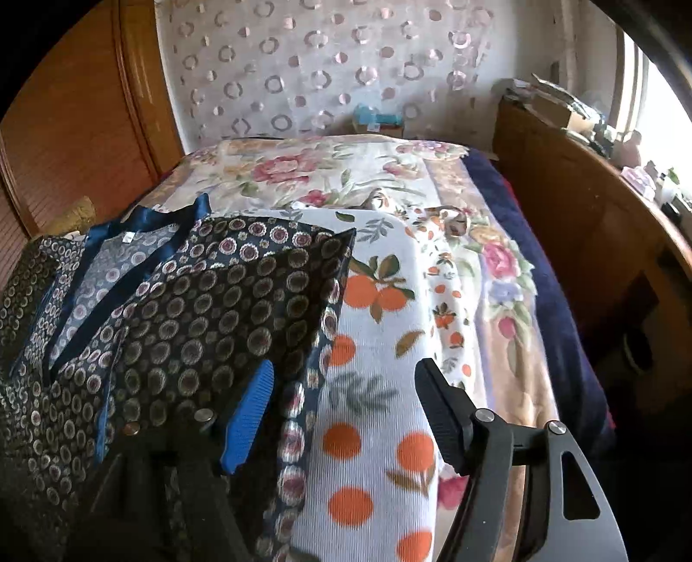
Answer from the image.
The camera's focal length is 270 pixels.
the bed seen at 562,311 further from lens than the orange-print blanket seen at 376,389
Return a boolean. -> True
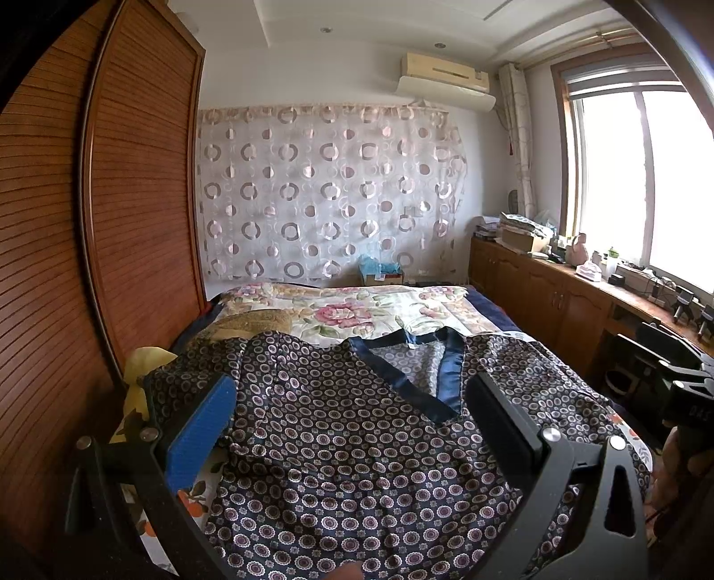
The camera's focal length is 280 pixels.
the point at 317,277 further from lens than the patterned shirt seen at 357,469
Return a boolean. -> True
